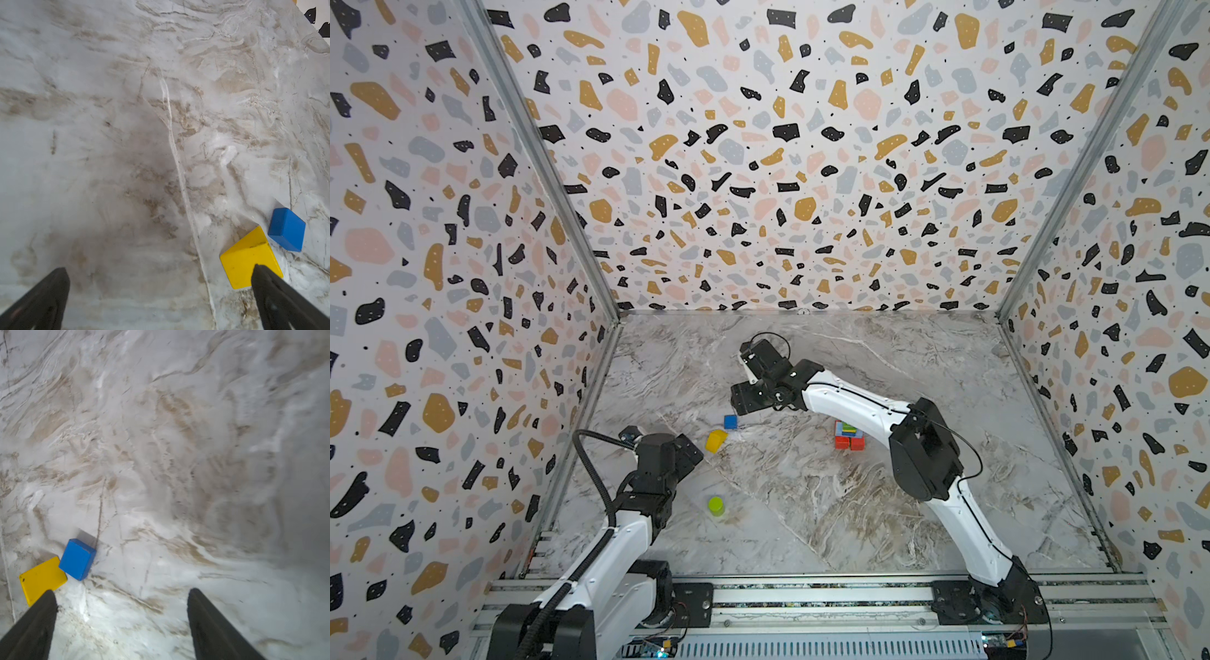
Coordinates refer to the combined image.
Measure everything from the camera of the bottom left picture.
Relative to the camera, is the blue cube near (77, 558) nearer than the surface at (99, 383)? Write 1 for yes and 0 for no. 1
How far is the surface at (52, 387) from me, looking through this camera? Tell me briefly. The surface at (52, 387) is at a depth of 22.8 centimeters.
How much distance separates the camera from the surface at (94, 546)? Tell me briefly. From where the picture was taken, the surface at (94, 546) is about 19.3 centimeters away.
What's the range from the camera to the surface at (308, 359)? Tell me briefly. Along the camera's viewing axis, the surface at (308, 359) is 21.2 centimeters out.
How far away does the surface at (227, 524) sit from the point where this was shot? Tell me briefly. The camera is separated from the surface at (227, 524) by 19.1 centimeters.
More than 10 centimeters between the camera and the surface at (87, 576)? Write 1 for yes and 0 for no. 1
